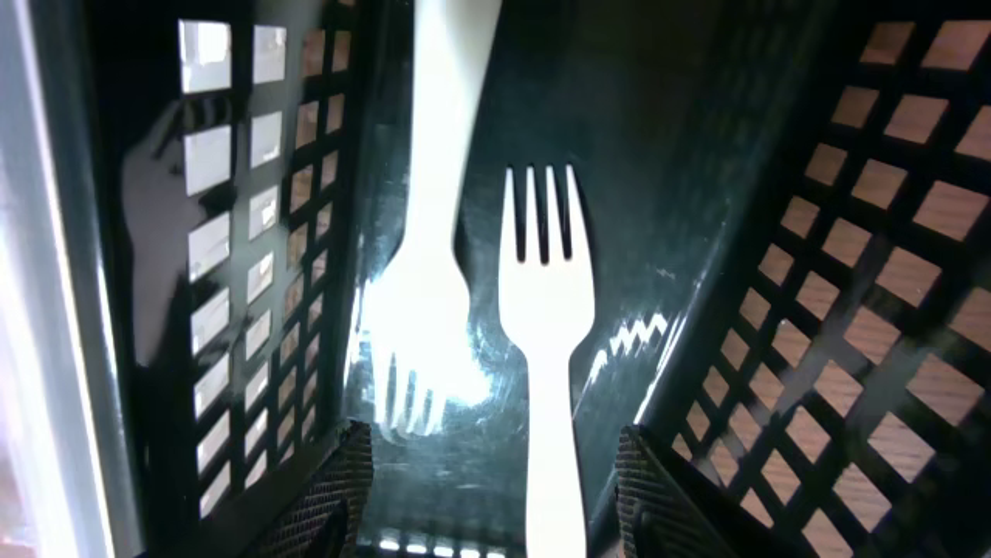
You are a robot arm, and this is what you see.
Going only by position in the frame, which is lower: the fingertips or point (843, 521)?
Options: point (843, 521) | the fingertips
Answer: point (843, 521)
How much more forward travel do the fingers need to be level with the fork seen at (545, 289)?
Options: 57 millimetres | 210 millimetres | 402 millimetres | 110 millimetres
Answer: 57 millimetres
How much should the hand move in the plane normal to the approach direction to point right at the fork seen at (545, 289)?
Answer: Right by 15 millimetres, up by 8 millimetres.
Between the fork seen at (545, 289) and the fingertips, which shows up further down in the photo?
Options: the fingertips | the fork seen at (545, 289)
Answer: the fingertips
